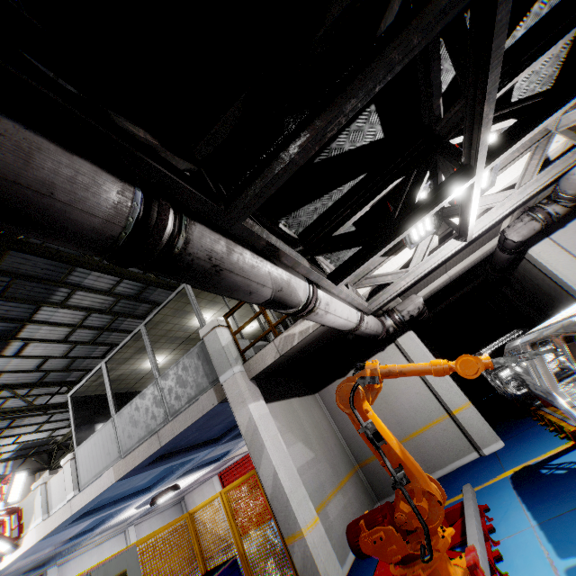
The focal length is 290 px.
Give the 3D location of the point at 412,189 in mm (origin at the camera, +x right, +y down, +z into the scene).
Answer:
(1481, -1171, 3422)

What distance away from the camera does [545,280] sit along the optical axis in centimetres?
780

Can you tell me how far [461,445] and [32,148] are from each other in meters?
9.14

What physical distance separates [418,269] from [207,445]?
29.7 ft

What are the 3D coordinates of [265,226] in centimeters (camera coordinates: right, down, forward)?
(-21, -57, 268)

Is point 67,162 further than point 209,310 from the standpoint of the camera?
No

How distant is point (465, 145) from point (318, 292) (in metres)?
2.09

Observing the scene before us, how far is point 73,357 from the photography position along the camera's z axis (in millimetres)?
11281

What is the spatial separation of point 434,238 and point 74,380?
49.0ft

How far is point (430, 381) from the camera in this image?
7586 millimetres

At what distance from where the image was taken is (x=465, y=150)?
115 inches

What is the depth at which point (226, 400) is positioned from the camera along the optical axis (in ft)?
21.7

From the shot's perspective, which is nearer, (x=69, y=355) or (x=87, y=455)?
(x=87, y=455)

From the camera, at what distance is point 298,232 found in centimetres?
371

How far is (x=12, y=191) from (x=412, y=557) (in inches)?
153

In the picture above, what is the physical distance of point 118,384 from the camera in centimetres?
1051

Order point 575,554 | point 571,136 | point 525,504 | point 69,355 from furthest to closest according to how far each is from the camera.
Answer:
point 69,355
point 571,136
point 525,504
point 575,554

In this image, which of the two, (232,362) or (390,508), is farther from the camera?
(232,362)

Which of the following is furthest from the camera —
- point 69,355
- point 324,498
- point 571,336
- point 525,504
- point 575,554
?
point 69,355

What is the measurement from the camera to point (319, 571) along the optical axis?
4.55 metres

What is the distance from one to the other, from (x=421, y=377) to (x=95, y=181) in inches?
335

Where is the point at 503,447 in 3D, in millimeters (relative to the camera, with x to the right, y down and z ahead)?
(4906, 3636, 6555)

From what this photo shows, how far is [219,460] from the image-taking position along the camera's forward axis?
14.8 meters
